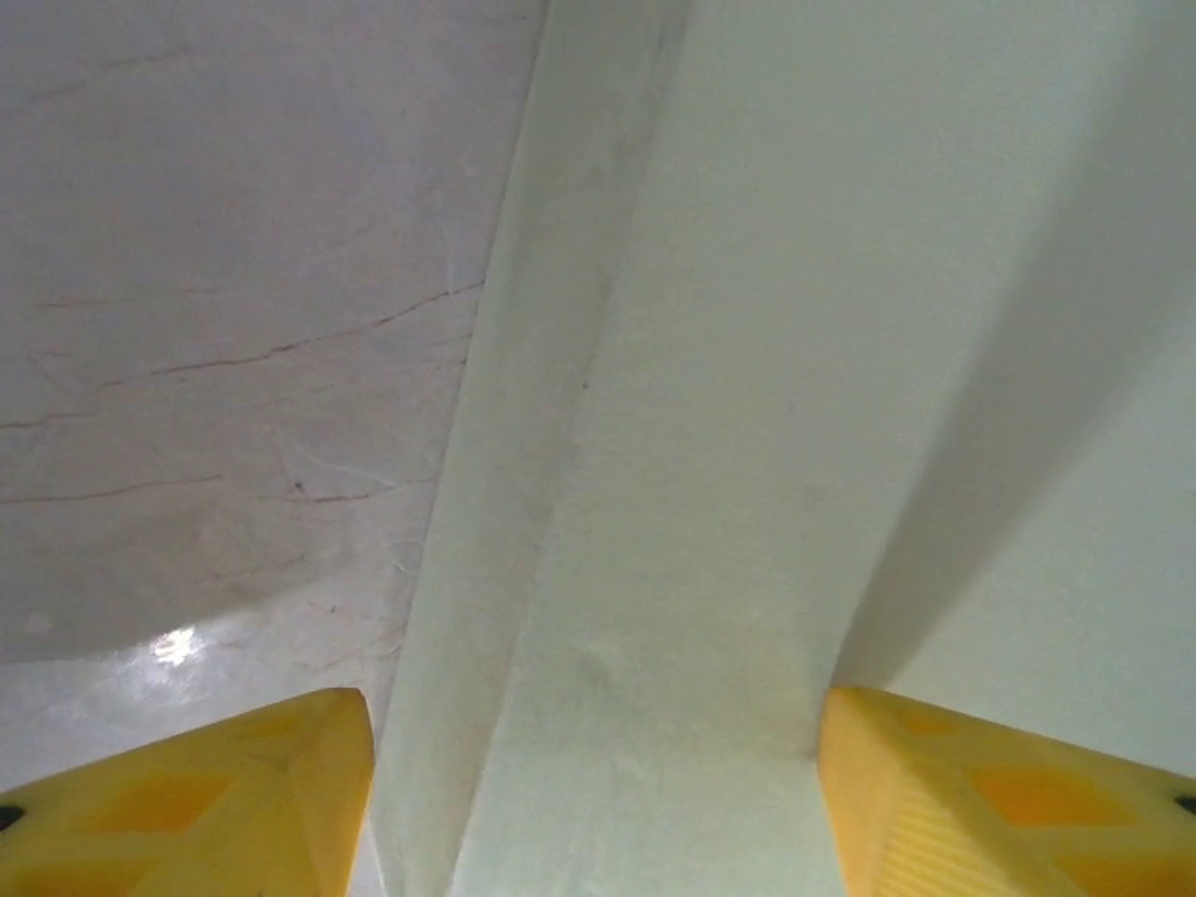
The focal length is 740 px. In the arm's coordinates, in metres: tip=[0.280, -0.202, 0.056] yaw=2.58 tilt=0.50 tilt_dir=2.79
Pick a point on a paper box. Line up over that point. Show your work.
Paper box: at (711, 469)
Where the gripper would land: (593, 728)
Offset right in the picture ≈ 0.009 m
Offset up in the picture ≈ 0.036 m
Picture right, in the arm's axes = (cos(yaw), sin(yaw)) = (cos(2.58), sin(2.58)) = (-0.846, 0.533)
Picture up, in the arm's axes = (-sin(yaw), cos(yaw)) = (-0.533, -0.846)
Move = offset right × picture right + offset up × picture up = 0.009 × (-0.846, 0.533) + 0.036 × (-0.533, -0.846) = (-0.027, -0.026) m
Goal = tip + move = (0.280, -0.202) + (-0.027, -0.026) = (0.253, -0.228) m
Distance to move = √((-0.027)² + (-0.026)²) = 0.037 m
Lined up before the move (within 0.02 m)? 0.037 ≥ 0.02, so no
